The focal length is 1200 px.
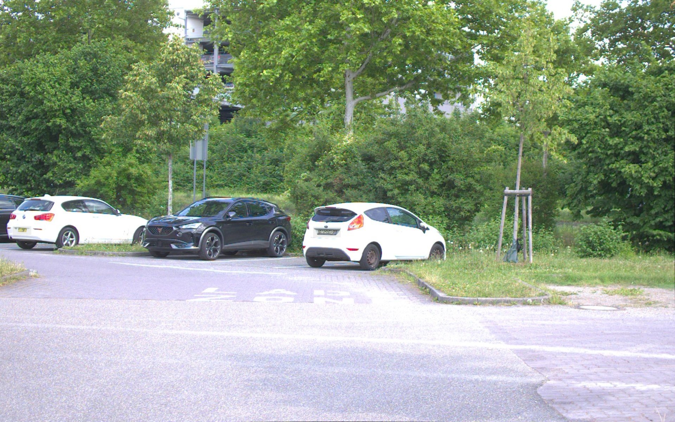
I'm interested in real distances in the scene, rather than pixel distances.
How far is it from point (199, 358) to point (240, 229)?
62.3 feet

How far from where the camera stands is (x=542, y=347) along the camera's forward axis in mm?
11707

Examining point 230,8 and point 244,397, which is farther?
point 230,8

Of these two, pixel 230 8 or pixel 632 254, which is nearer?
pixel 632 254

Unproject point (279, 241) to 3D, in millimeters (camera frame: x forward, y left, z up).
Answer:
(30548, 1421, -867)

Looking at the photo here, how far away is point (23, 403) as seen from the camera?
329 inches

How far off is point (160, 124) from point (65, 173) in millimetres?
12106

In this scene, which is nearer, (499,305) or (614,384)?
(614,384)

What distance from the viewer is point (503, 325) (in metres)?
13.7

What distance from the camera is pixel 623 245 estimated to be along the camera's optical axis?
27333 millimetres

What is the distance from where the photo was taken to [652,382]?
957cm

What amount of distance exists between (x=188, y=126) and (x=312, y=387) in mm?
23279

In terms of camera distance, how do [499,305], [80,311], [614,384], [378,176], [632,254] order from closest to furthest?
[614,384] < [80,311] < [499,305] < [632,254] < [378,176]

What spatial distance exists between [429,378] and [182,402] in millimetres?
2162

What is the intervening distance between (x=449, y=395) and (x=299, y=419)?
1.43 meters

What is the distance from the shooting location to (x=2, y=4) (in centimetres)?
5420

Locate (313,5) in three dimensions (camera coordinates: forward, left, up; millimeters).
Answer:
(46122, 825, 7657)

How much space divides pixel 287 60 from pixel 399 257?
19464 mm

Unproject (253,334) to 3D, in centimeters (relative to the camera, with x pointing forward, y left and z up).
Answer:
(1266, 86, -133)

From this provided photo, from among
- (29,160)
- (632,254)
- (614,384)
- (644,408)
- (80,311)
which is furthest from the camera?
(29,160)

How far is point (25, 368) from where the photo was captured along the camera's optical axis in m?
10.0

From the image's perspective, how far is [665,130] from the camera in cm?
2966

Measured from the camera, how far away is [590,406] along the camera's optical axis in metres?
8.50
